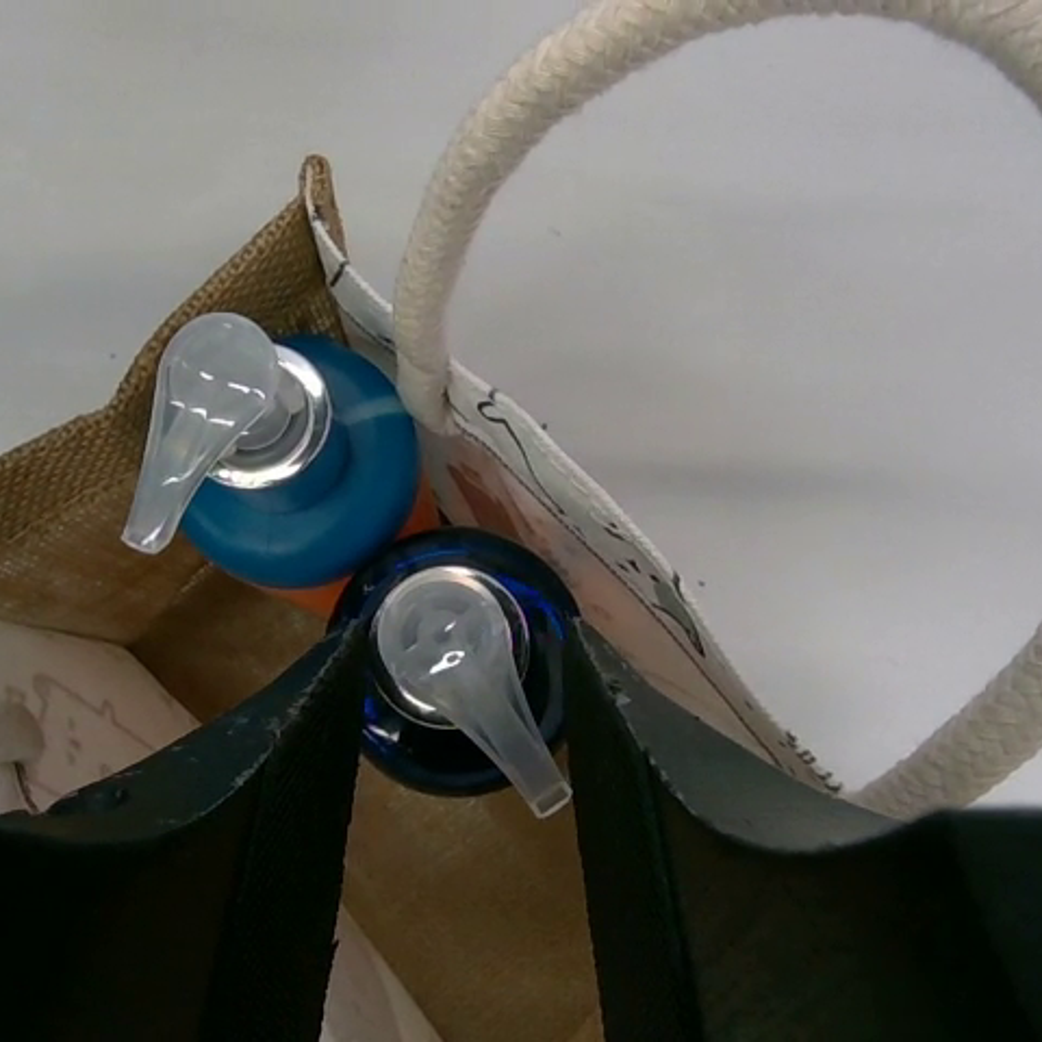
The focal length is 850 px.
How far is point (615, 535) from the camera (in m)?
0.161
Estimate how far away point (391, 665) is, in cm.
14.4
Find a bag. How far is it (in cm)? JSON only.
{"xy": [465, 888], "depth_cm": 28.4}
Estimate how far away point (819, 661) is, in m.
0.304
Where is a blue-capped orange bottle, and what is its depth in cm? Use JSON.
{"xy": [281, 450], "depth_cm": 15.4}
